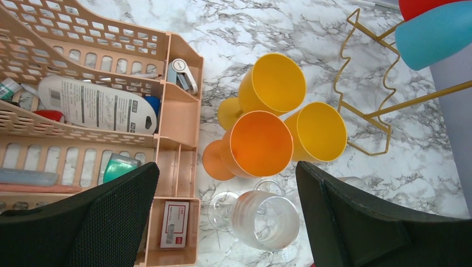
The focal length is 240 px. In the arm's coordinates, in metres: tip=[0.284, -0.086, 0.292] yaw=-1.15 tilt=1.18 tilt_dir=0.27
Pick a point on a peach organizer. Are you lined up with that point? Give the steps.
Peach organizer: at (54, 35)
Spot straight below the gripper: (177, 188)
Gap right in the picture ≈ -0.200 m
Gap up in the picture ≈ 0.230 m
Picture right, in the arm's axes = (cos(yaw), sin(yaw)) = (cos(-1.15), sin(-1.15)) = (0.408, -0.913)
Picture up, in the arm's axes = (-sin(yaw), cos(yaw)) = (0.913, 0.408)
Move = gap right × picture right + gap up × picture up = -0.200 × (0.408, -0.913) + 0.230 × (0.913, 0.408) = (0.128, 0.276) m
Goal = tip + move = (0.284, -0.086) + (0.128, 0.276) = (0.412, 0.190) m
Distance to move = √(0.128² + 0.276²) = 0.304 m
Lined up (within 0.02 m)? 0.304 ≥ 0.02, so no
